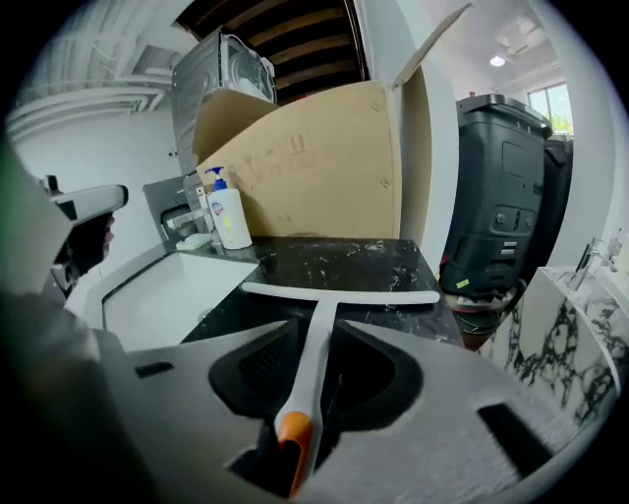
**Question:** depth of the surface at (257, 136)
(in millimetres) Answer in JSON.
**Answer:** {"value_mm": 238}

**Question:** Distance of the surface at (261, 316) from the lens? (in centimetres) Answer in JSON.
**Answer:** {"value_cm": 14.3}

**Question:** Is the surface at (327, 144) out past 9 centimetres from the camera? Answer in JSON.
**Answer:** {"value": true}

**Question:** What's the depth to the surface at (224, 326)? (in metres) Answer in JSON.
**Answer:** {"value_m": 0.136}

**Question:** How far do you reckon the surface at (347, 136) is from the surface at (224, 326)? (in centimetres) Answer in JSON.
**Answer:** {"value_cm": 31.3}

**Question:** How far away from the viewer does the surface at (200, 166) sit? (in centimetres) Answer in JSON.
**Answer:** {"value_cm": 33.0}

